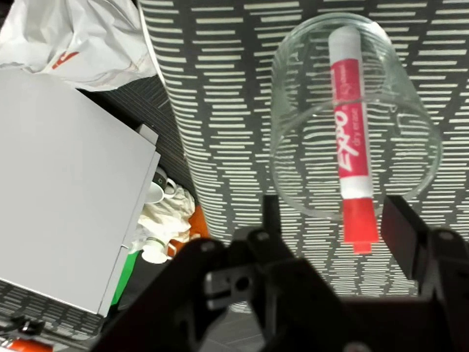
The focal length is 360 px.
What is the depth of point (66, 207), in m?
0.686
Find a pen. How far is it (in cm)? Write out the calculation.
Location: (352, 132)
Opposite edges: (343, 26), (362, 254)
Size in pixels = sqrt((362 - 343)**2 + (254 - 26)**2) = 229 px
Physical size ~ 13.2 cm
Distance from the camera = focal length * physical size / size in pixels = 360 * 13.2 / 229 = 20.8 cm
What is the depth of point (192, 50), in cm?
22.1
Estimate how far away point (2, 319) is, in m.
0.564
